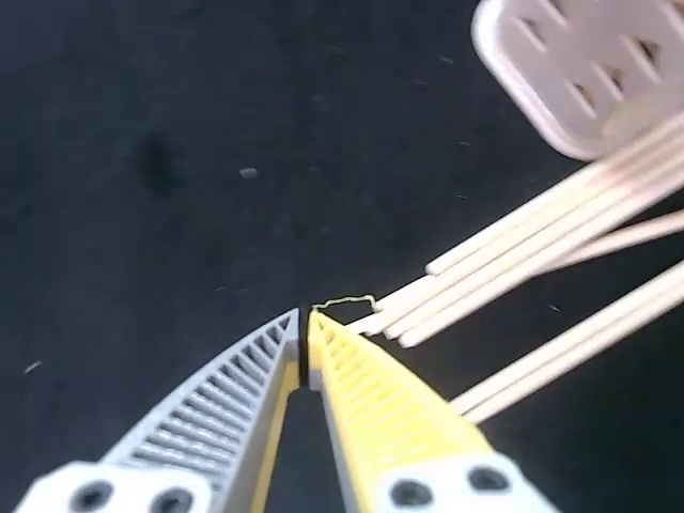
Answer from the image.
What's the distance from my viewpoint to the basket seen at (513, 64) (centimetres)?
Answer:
18.6
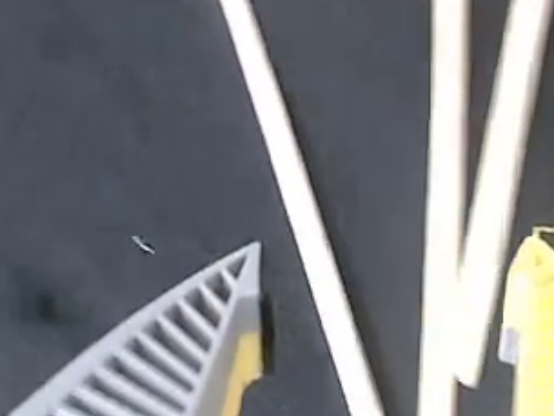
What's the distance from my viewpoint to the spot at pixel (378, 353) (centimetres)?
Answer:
20.7
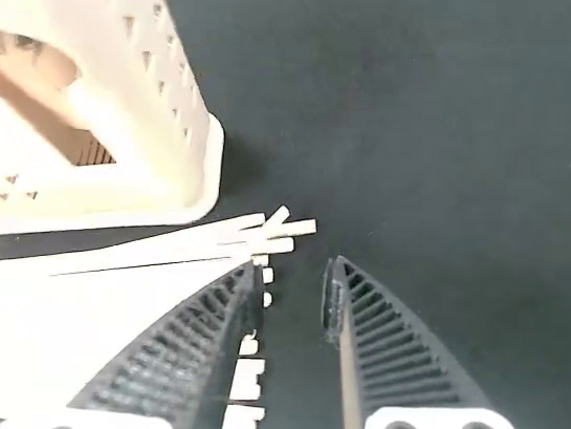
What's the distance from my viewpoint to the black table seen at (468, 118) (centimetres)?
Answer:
24.7
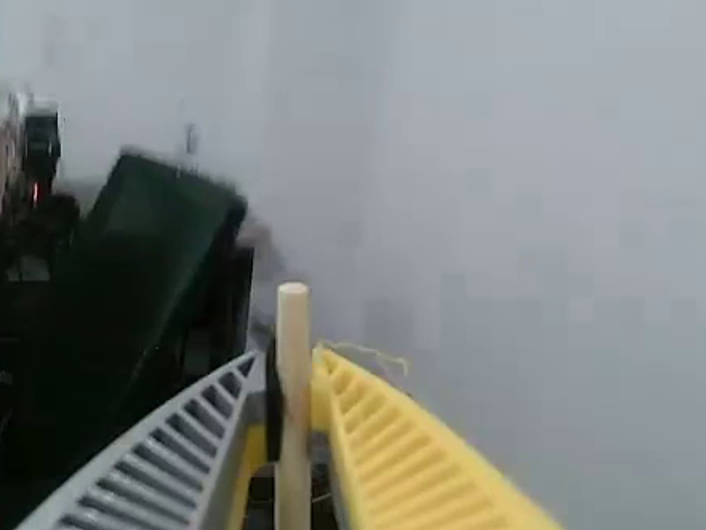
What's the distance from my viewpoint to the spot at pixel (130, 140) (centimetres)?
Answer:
166.0
